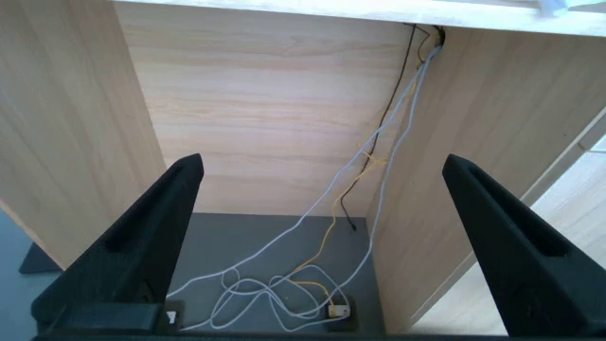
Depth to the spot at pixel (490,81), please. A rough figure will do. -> Roughly 55 centimeters.
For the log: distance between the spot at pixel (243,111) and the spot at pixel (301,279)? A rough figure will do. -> Roughly 57 centimeters.
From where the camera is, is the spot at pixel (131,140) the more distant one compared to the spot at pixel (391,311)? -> No.
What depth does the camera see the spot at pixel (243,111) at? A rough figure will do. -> Roughly 87 centimeters.
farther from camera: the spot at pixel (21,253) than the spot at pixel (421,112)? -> Yes.
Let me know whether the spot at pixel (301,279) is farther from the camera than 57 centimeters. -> Yes.
